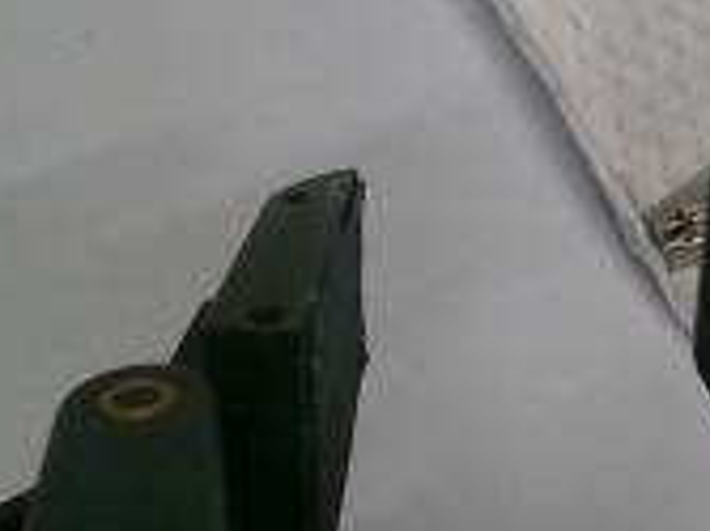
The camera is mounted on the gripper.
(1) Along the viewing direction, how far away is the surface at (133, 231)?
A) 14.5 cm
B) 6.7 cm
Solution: A)
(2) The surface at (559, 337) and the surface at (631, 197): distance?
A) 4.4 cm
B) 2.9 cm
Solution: B)
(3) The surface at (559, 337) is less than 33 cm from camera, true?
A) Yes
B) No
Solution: A)
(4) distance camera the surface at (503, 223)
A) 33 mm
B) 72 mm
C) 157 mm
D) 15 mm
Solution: C)
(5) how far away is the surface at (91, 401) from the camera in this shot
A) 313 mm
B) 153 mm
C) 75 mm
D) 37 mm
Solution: C)
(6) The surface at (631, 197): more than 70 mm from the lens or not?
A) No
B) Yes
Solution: B)
